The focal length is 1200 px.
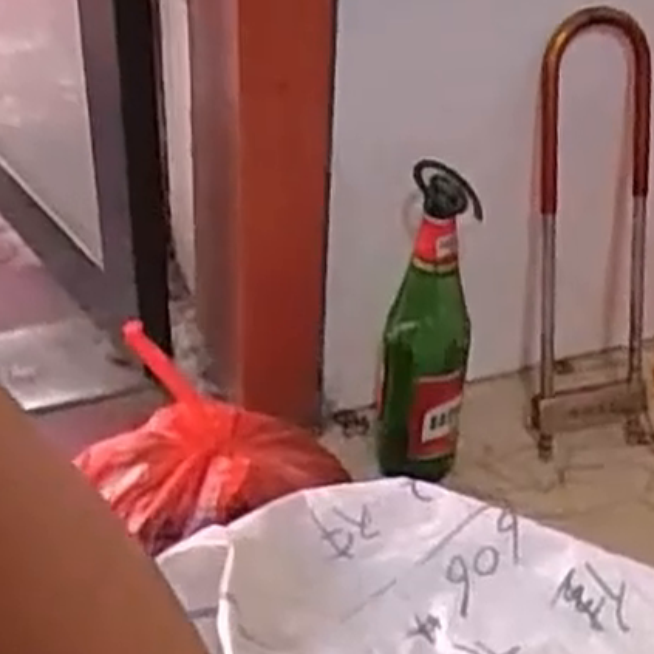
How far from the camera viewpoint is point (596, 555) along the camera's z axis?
78.5 cm

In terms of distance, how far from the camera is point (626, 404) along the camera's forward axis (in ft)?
3.569

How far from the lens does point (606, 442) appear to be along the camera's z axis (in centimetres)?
107.2

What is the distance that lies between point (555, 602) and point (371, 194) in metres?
0.516

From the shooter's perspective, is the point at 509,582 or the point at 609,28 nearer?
the point at 509,582

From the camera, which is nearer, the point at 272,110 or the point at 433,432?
the point at 433,432

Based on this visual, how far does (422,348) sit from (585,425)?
195 mm

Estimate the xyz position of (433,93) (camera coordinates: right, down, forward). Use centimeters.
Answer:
(9.1, -19.9, 102.1)

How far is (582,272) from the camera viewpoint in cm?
121.6

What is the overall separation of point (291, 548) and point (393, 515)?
74 millimetres

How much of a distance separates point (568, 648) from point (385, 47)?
19.49 inches

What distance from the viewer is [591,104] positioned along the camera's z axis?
1.042 m

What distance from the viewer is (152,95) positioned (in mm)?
1047

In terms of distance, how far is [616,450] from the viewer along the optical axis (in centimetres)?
106.7

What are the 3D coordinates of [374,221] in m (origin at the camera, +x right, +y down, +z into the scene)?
(0.049, -0.106, 1.213)

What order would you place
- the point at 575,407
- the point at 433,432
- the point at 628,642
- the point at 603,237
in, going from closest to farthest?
the point at 628,642
the point at 433,432
the point at 575,407
the point at 603,237

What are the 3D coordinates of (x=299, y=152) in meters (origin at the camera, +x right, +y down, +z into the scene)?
(-0.027, -0.172, 1.191)

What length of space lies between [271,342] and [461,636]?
2.204 ft

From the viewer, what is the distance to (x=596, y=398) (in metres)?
1.081

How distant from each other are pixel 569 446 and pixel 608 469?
1.56 inches

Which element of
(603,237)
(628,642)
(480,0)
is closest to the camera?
(628,642)

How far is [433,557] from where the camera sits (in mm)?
817

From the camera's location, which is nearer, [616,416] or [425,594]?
[425,594]
